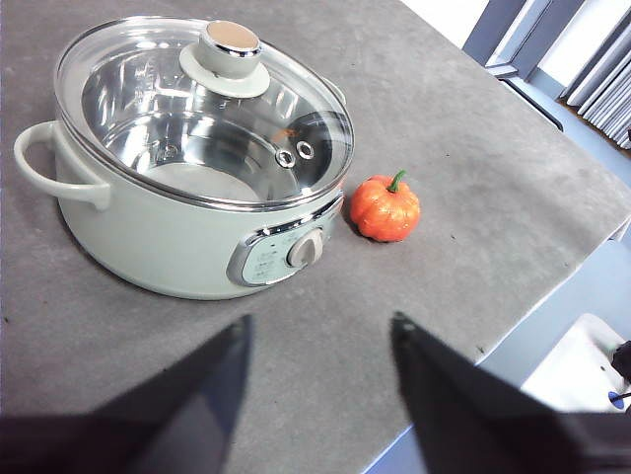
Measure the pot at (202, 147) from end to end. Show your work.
Real size ≈ 21.5 cm
Opposite edges: (126, 278), (254, 35)
Size in the image = √((254 − 126)² + (278 − 35)²) = 275 px
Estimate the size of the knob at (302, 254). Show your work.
Real size ≈ 3.7 cm
Opposite edges: (291, 266), (322, 234)
Size in the image = √((322 − 291)² + (266 − 234)²) = 45 px
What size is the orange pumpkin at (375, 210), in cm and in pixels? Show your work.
Real size ≈ 8.2 cm
Opposite edges: (350, 215), (418, 202)
Size in the image = √((418 − 350)² + (215 − 202)²) = 69 px
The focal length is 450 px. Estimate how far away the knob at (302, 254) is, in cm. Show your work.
Distance from the camera = focal length × real size / size in the image = 450 × 3.7 / 45 = 37.0 cm
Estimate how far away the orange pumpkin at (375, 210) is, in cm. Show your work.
Distance from the camera = focal length × real size / size in the image = 450 × 8.2 / 69 = 53.5 cm
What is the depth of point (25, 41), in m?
0.550
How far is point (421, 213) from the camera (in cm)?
60.1
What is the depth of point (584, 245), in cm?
68.4
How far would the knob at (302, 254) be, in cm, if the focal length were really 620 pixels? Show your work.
Distance from the camera = focal length × real size / size in the image = 620 × 3.7 / 45 = 51.0 cm
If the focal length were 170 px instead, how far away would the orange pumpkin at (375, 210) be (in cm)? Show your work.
Distance from the camera = focal length × real size / size in the image = 170 × 8.2 / 69 = 20.2 cm
